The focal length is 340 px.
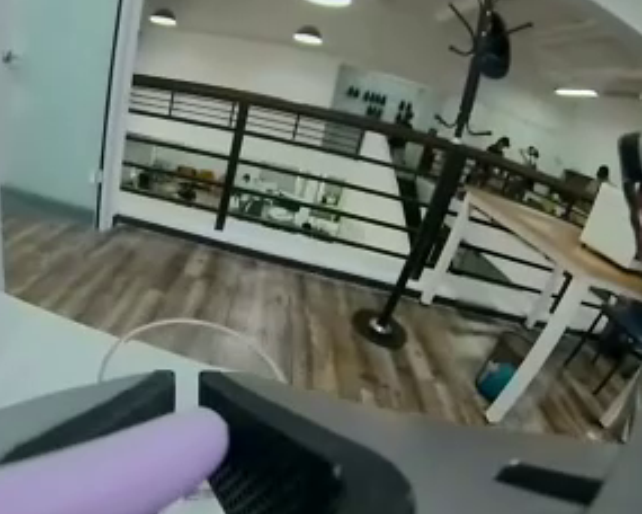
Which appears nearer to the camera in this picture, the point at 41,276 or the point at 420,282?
the point at 41,276

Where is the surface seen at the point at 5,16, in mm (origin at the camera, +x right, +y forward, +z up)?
(-897, 568, 743)

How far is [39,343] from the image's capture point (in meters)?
0.20

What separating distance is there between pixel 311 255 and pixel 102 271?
1.32m

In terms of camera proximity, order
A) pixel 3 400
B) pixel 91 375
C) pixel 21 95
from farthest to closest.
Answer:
pixel 21 95 → pixel 91 375 → pixel 3 400

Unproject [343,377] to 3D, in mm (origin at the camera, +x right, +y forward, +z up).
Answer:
(109, 1481, -502)

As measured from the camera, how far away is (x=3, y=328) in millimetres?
194

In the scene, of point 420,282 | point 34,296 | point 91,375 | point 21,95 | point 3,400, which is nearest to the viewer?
point 3,400

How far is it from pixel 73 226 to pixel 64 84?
89.8cm

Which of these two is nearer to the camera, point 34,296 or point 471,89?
point 34,296

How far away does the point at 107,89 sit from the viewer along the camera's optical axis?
144.5 centimetres

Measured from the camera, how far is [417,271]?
2.44m

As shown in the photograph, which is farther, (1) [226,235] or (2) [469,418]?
(1) [226,235]

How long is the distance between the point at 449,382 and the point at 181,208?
193.0cm

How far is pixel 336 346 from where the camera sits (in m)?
1.67

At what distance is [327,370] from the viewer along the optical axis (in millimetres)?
1489

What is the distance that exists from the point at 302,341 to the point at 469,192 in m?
1.26

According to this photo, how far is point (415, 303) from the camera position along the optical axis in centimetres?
234.7

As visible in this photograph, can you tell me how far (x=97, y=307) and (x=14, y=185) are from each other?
126.9 cm

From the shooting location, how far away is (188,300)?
155.0cm

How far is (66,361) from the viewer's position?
8.08 inches

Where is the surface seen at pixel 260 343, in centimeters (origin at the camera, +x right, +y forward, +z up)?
(-24.9, 148.7, -38.2)

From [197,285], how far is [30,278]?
845 millimetres
